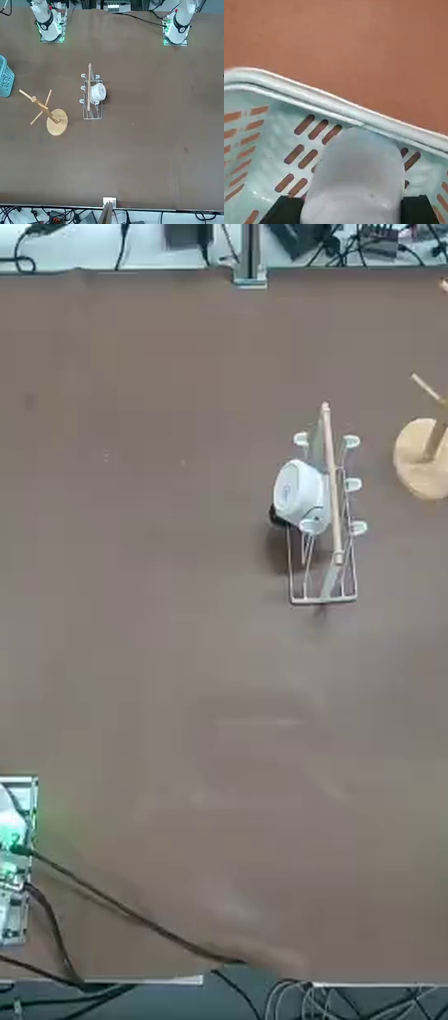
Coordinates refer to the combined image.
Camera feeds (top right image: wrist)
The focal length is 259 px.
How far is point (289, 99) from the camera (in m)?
0.173
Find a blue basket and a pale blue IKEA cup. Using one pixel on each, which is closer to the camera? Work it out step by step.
Blue basket: at (441, 140), depth ≈ 18.5 cm
Pale blue IKEA cup: at (350, 192), depth ≈ 11.7 cm
Compare the depths: 11.7 < 18.5
Closer: pale blue IKEA cup
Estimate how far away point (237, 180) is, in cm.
29.4
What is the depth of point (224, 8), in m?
0.301
